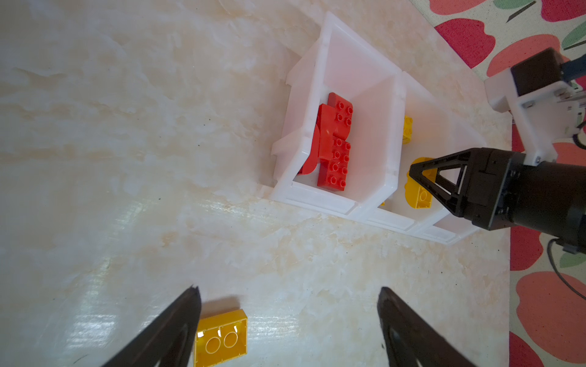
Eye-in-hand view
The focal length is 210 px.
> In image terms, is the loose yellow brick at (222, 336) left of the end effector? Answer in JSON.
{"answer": true}
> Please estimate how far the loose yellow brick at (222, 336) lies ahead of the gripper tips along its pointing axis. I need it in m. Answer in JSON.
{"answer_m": 0.049}
